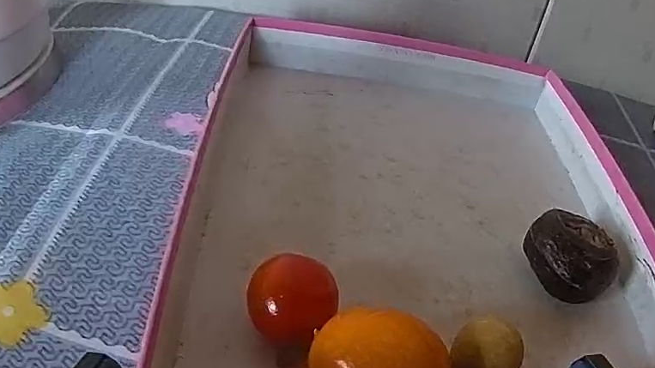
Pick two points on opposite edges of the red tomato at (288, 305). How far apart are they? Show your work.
Physical size ≈ 2.9 cm
Opposite edges: (254, 329), (333, 275)
Apparent size = √((333 - 254)² + (329 - 275)²) = 96 px
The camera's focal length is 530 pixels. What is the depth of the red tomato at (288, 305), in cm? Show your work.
Distance = focal length · physical size / apparent size = 530 · 2.9 / 96 = 16.0 cm
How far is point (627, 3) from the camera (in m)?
0.343
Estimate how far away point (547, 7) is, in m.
0.355
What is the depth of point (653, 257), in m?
0.193
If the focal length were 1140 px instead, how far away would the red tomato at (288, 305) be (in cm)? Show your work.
Distance = focal length · physical size / apparent size = 1140 · 2.9 / 96 = 34.4 cm
